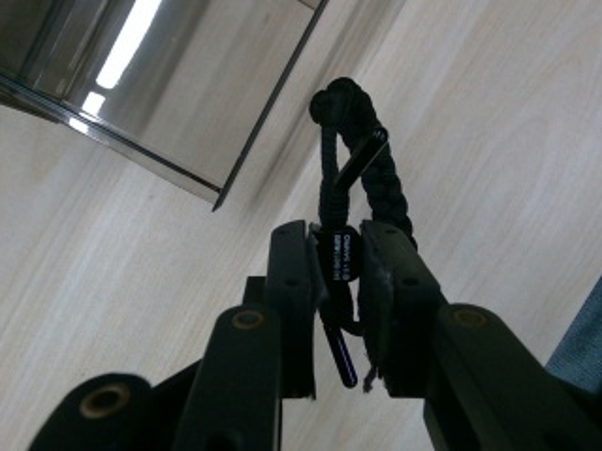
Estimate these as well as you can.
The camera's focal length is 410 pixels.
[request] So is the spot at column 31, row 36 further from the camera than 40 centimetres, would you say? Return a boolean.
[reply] false
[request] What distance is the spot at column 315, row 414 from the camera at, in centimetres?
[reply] ~18.9 centimetres
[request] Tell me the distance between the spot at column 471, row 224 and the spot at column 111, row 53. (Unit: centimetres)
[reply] ~17.3 centimetres
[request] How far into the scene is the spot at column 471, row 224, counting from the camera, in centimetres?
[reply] ~18.3 centimetres
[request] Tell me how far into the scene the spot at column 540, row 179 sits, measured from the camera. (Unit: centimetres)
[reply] ~18.2 centimetres
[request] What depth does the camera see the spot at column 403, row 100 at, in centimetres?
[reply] ~17.8 centimetres
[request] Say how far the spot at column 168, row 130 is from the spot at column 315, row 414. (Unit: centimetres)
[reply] ~14.4 centimetres
